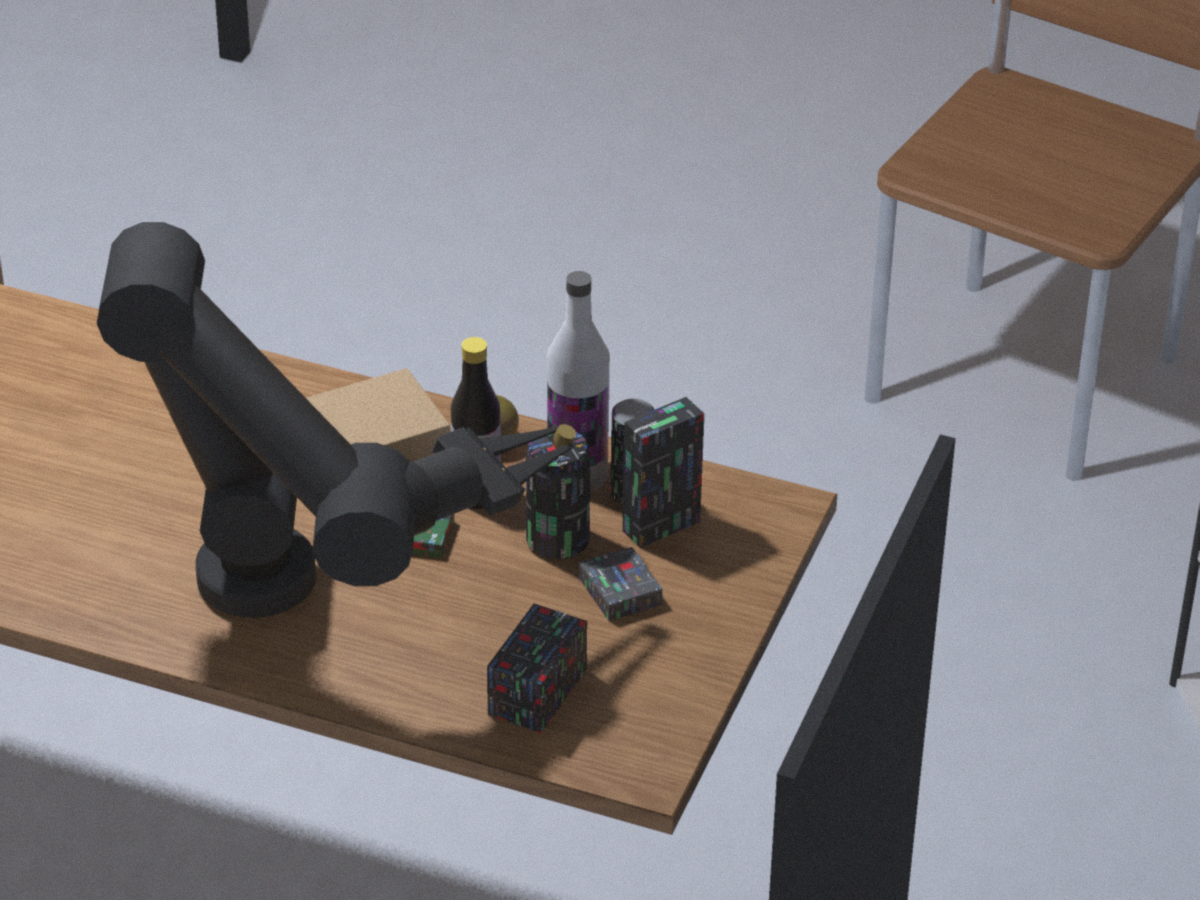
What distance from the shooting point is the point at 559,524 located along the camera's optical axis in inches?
150.79

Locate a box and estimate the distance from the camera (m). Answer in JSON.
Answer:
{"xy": [662, 471], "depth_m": 3.834}

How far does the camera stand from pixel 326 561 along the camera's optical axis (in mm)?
3471

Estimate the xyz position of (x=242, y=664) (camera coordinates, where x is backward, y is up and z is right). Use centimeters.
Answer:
(-372.5, -24.8, -41.4)

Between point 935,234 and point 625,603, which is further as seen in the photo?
point 935,234

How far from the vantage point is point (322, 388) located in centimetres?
412.4

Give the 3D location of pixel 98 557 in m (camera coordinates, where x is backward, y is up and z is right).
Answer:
(-3.867, -0.129, -0.603)

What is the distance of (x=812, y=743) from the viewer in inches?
136.58

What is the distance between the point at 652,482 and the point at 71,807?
132.9 centimetres

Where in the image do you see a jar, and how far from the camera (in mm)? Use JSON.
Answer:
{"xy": [559, 500], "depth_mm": 3806}

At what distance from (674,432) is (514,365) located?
1.783m

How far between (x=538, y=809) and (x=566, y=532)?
100.6 cm

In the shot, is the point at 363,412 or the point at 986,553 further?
the point at 986,553

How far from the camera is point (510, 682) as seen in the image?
3614mm

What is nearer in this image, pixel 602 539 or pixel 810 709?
pixel 810 709

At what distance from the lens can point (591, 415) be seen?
3894 millimetres

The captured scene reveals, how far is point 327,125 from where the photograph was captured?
6138 mm

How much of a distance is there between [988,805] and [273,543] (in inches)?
57.88

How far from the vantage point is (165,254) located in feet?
11.603
